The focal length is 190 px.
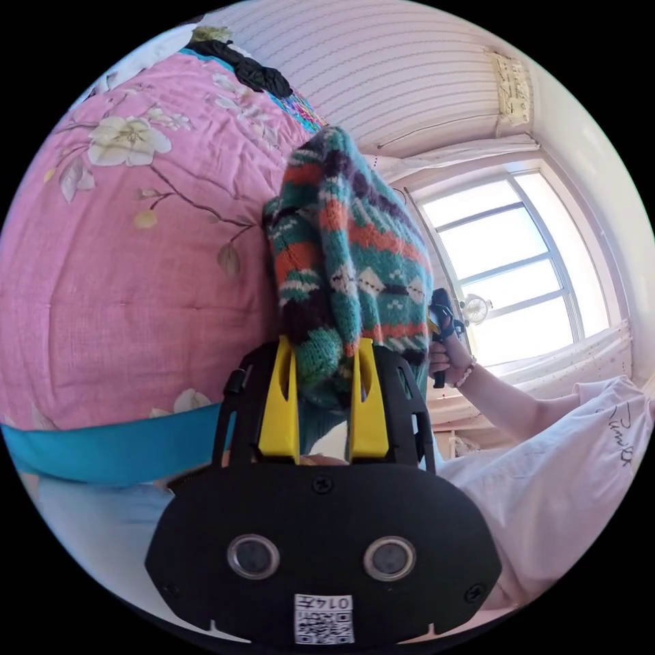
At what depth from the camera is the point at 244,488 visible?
0.043 meters

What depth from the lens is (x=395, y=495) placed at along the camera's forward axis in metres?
0.042

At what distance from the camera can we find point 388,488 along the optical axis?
0.146ft

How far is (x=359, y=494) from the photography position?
0.142 feet

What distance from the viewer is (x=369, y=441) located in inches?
2.54

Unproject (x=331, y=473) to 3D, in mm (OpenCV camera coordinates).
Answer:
(1, 41, 49)

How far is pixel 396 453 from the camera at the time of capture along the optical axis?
0.060m

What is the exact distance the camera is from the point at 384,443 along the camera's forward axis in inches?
2.51

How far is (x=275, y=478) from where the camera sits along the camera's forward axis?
1.84 inches

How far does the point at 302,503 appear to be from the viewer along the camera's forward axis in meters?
0.041
